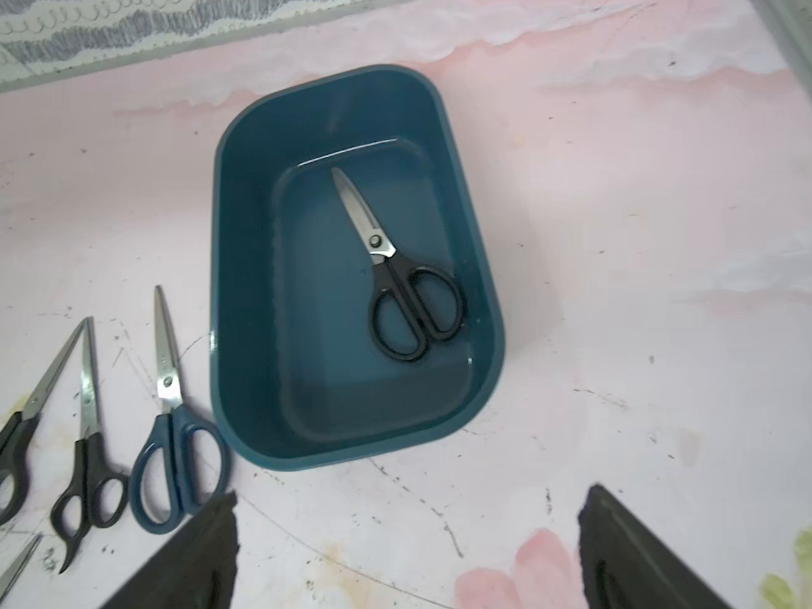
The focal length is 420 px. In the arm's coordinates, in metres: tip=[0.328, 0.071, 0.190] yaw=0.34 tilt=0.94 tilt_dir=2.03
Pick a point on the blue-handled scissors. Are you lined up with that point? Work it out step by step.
Blue-handled scissors: pixel (176, 427)
Spot straight below the gripper: (449, 507)
Gap right in the picture ≈ -0.185 m
Gap up in the picture ≈ 0.043 m
Picture right, in the arm's axes = (cos(yaw), sin(yaw)) = (cos(0.34), sin(0.34)) = (0.943, 0.333)
Picture up, in the arm's axes = (-sin(yaw), cos(yaw)) = (-0.333, 0.943)
Move = gap right · picture right + gap up · picture up = -0.185 · (0.943, 0.333) + 0.043 · (-0.333, 0.943) = (-0.189, -0.021) m
Target = tip + move = (0.328, 0.071) + (-0.189, -0.021) = (0.139, 0.050) m
Length of the move = √((-0.189)² + (-0.021)²) = 0.190 m
Lined up (within 0.02 m)? 0.190 ≥ 0.02, so no
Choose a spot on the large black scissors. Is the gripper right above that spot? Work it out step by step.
Large black scissors: pixel (399, 272)
Spot straight below the gripper: (449, 507)
Gap right in the picture ≈ -0.030 m
Gap up in the picture ≈ 0.139 m
Picture right, in the arm's axes = (cos(yaw), sin(yaw)) = (cos(0.34), sin(0.34)) = (0.943, 0.333)
Picture up, in the arm's axes = (-sin(yaw), cos(yaw)) = (-0.333, 0.943)
Move = gap right · picture right + gap up · picture up = -0.030 · (0.943, 0.333) + 0.139 · (-0.333, 0.943) = (-0.075, 0.121) m
Target = tip + move = (0.328, 0.071) + (-0.075, 0.121) = (0.253, 0.192) m
Length of the move = √((-0.075)² + 0.121²) = 0.142 m
Lined up (within 0.02 m)? 0.142 ≥ 0.02, so no
